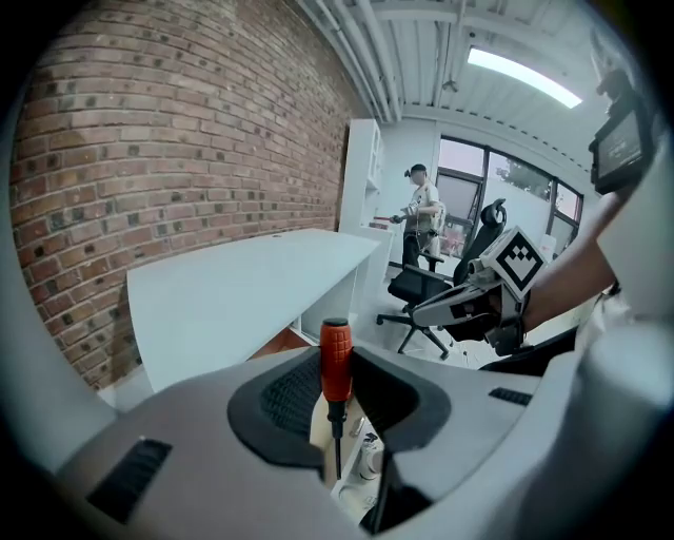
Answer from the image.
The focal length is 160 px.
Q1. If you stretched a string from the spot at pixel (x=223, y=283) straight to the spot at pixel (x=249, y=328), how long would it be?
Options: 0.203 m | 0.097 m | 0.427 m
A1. 0.203 m

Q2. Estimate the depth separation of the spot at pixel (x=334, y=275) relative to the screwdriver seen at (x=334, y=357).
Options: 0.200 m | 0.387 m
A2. 0.387 m

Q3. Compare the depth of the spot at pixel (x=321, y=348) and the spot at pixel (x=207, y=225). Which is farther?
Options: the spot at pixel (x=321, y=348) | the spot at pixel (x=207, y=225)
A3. the spot at pixel (x=207, y=225)

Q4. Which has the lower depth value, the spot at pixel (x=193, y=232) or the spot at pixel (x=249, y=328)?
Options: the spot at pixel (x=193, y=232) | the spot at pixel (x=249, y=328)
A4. the spot at pixel (x=249, y=328)

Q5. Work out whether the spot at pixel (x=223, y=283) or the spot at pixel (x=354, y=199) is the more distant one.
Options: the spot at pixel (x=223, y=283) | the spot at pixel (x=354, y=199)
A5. the spot at pixel (x=354, y=199)

